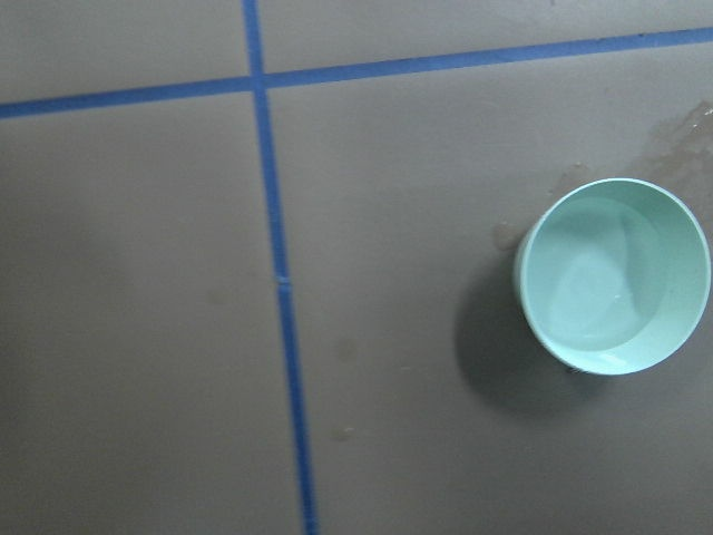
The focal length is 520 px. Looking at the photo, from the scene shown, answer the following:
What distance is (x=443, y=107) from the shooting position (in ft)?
1.15

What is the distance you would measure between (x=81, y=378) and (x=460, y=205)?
27.8cm

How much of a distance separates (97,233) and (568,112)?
1.070 feet

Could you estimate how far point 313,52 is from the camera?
34.3 cm

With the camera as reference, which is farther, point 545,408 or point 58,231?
point 545,408

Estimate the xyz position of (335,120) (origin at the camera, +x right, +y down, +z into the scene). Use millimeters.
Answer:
(-14, -100, 346)

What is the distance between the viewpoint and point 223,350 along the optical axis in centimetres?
34.7

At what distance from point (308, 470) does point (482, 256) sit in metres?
0.19

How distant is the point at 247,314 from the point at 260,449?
9.2 centimetres

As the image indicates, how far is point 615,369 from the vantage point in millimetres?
322

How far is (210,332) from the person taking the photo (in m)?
0.35

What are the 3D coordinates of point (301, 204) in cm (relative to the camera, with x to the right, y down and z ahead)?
(-3.7, -4.4, 34.6)

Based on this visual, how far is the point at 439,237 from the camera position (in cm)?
35.2

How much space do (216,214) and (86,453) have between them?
0.18 meters

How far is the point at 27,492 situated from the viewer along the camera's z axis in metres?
0.34

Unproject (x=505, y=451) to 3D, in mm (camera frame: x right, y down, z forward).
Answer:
(103, 126, 360)

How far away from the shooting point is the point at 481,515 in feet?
1.18

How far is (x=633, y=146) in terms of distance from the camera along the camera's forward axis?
357 mm

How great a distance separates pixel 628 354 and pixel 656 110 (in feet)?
0.56
